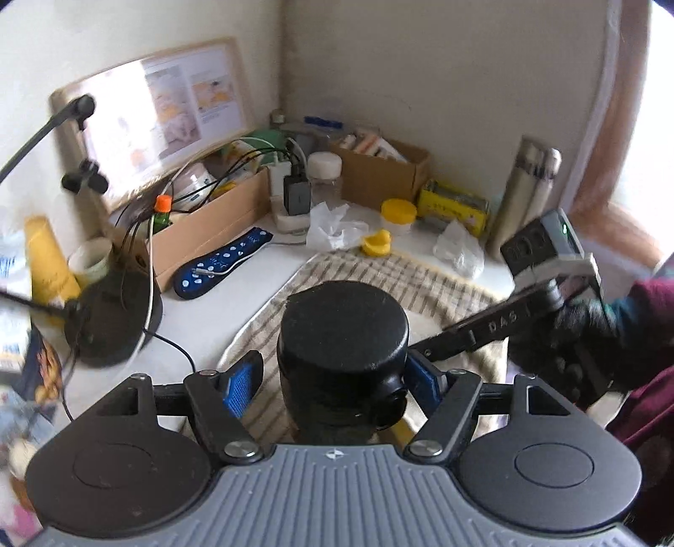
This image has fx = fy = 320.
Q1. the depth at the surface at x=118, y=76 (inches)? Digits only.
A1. 12.8

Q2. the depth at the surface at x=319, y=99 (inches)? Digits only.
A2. 26.0

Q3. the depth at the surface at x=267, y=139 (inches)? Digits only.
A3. 24.1

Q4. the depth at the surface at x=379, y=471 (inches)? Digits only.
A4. 2.1

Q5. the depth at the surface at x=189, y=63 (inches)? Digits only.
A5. 16.7

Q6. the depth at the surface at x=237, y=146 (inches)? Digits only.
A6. 21.5

